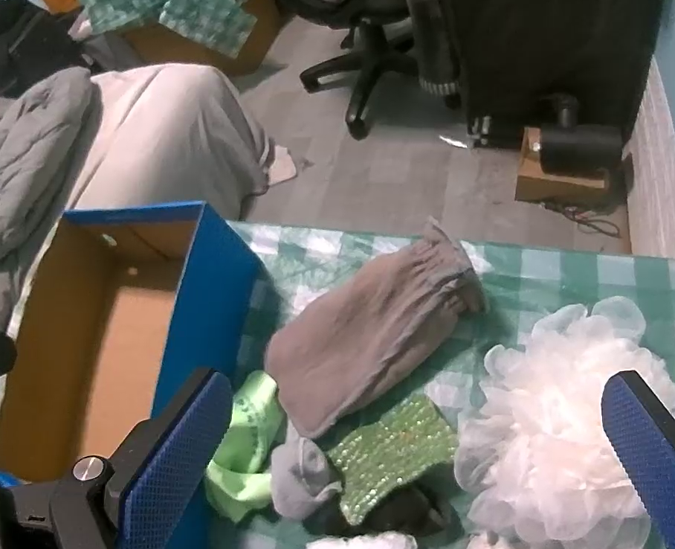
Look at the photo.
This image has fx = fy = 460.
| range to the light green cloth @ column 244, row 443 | 349 millimeters. |
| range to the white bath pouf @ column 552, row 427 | 224 millimeters. |
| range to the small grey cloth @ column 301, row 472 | 298 millimeters. |
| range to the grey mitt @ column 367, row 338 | 336 millimeters. |
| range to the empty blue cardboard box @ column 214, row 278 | 390 millimeters. |
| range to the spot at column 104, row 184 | 1040 millimeters. |
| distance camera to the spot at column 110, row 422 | 437 millimeters. |
